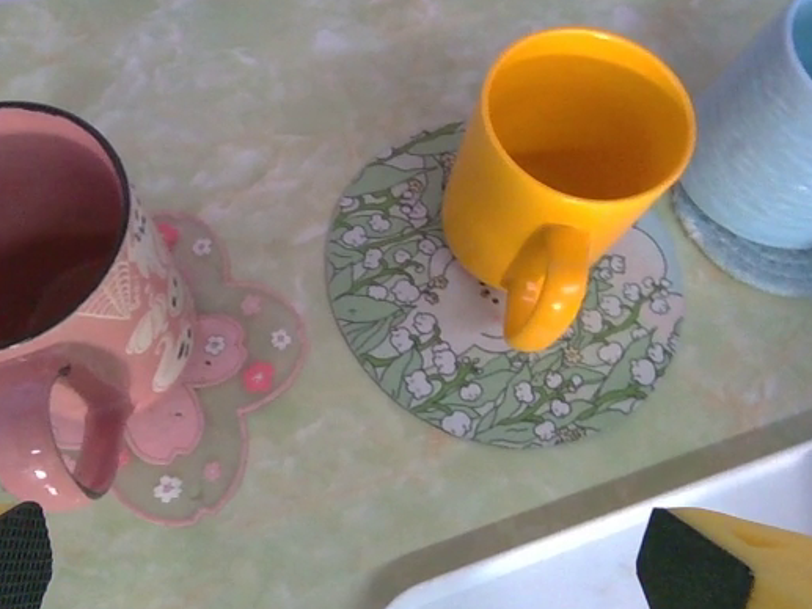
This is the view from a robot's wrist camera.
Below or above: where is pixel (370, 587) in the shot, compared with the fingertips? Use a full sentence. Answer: Pixel (370, 587) appears below the fingertips in the shot.
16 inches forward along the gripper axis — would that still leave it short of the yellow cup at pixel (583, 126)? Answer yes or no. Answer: no
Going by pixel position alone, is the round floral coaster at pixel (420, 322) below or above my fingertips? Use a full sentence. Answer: The round floral coaster at pixel (420, 322) appears above the fingertips in the image.
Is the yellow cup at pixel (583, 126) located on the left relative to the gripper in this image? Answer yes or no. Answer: no
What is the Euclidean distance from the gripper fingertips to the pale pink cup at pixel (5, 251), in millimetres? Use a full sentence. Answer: From the fingertips, the distance to the pale pink cup at pixel (5, 251) comes to 215 millimetres.
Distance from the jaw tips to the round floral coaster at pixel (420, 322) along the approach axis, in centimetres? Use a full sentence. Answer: The along-axis distance from the fingertips to the round floral coaster at pixel (420, 322) works out to 19.2 centimetres.
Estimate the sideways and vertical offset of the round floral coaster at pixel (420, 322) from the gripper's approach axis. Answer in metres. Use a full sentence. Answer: Aligning the claw with the round floral coaster at pixel (420, 322) in the gripper's own frame takes 0.037 metres to the right and 0.082 metres down.
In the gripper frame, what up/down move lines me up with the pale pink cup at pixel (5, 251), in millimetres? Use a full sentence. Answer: The up/down move of the end effector in its own frame that lines it up with the pale pink cup at pixel (5, 251) is 32 millimetres down.
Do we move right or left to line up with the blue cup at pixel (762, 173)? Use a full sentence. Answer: The lateral correction needed for the blue cup at pixel (762, 173) is to the right.
